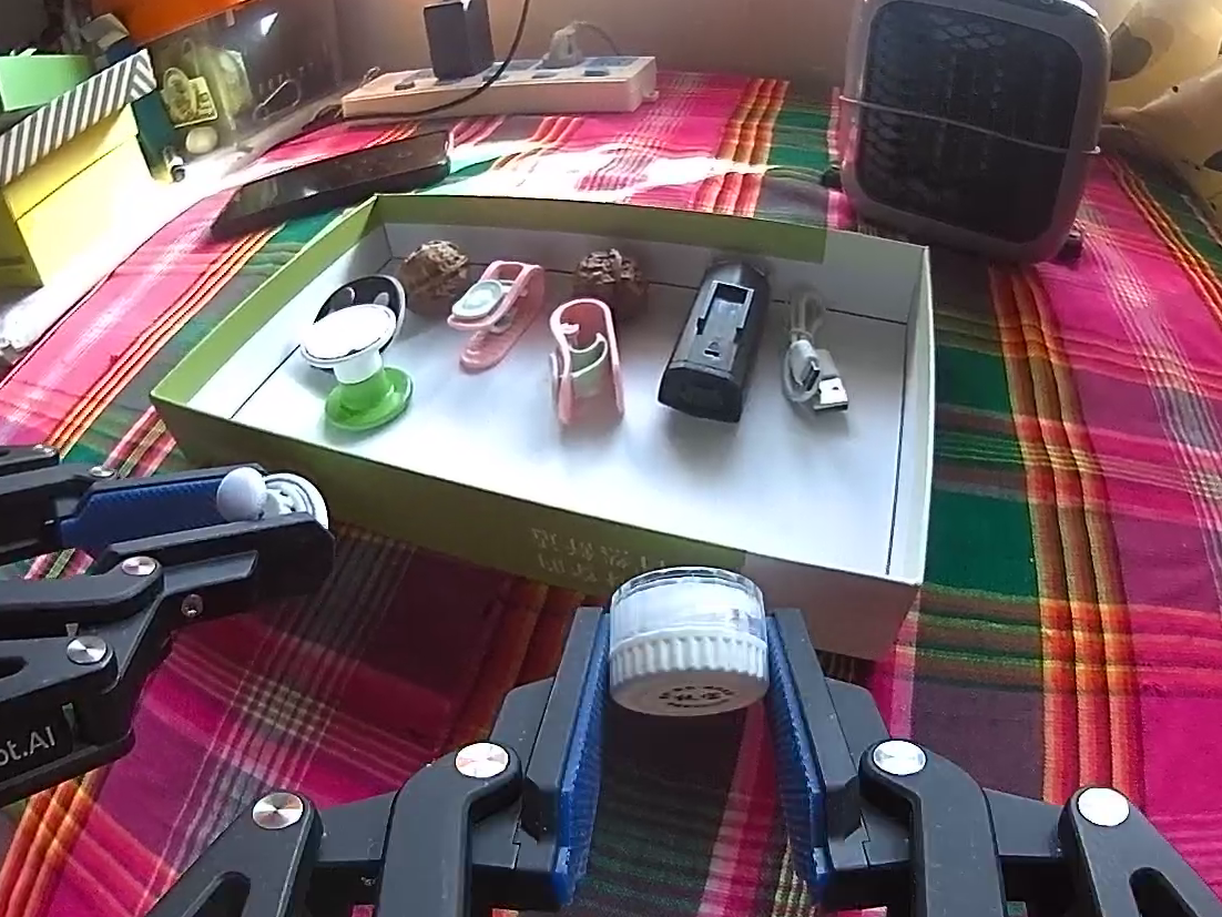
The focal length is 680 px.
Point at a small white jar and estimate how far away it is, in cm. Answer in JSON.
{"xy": [685, 640], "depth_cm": 10.2}
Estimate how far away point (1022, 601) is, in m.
0.168
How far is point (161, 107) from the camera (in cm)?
48.0
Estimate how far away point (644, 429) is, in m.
0.213
